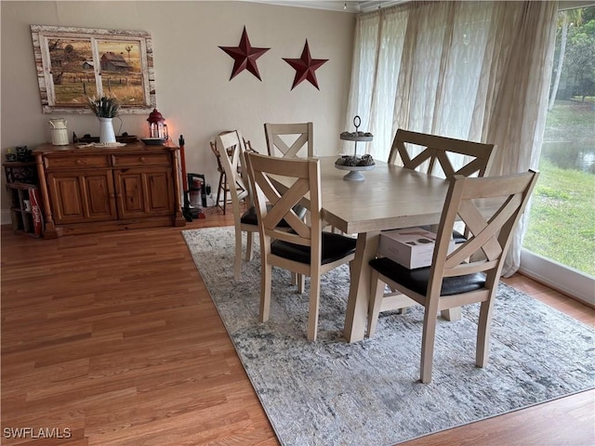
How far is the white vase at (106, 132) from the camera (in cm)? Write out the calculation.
Edges: (106, 117), (107, 144)
Actual size ≈ 25.1 cm
Size in the image = sqrt((107 - 106)^2 + (144 - 117)^2) = 27 px
Focal length ≈ 420 px
Distance = focal length * actual size / size in the image = 420 * 25.1 / 27 = 390.4 cm
